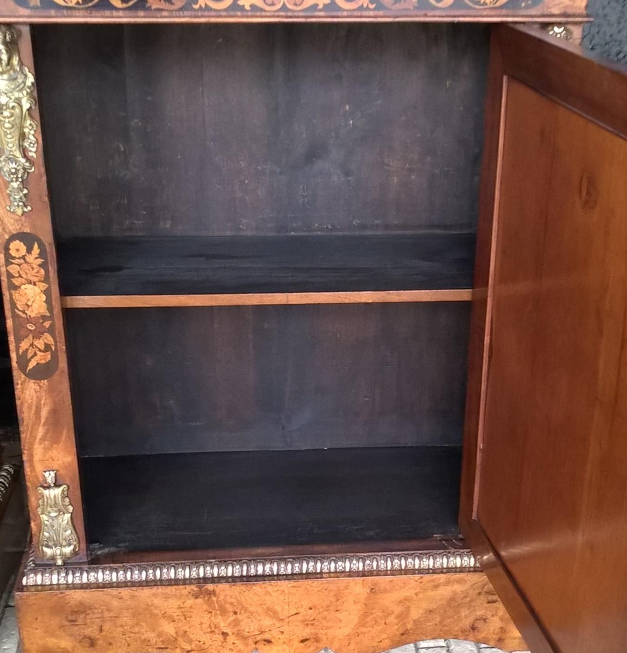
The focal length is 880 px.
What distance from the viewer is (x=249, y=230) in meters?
1.76

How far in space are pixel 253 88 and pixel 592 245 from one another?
88cm

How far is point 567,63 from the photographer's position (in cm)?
101

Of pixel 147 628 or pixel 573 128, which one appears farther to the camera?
pixel 147 628

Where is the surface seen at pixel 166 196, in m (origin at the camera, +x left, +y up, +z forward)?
(0.29, 0.25, 1.72)

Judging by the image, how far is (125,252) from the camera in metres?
1.65

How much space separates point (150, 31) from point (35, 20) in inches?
18.1

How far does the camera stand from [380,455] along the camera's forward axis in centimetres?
188

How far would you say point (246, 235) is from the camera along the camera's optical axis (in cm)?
175

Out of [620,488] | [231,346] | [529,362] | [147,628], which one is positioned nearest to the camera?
[620,488]

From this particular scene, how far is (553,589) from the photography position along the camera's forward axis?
45.4 inches

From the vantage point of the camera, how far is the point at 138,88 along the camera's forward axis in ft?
5.42

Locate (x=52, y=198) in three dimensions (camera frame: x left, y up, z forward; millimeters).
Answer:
(443, 217, 1512)

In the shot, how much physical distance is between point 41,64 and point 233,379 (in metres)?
0.72

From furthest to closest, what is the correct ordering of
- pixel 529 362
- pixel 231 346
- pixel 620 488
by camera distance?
1. pixel 231 346
2. pixel 529 362
3. pixel 620 488

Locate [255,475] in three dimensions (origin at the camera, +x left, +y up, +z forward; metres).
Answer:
(0.12, -0.30, 1.79)

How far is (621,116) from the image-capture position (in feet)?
2.93

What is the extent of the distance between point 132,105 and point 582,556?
1130mm

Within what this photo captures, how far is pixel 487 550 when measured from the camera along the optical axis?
1.43 metres

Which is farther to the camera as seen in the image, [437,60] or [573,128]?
[437,60]

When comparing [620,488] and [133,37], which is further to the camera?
[133,37]

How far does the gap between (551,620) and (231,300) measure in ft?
2.18

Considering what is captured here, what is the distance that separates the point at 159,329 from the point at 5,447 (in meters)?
0.44
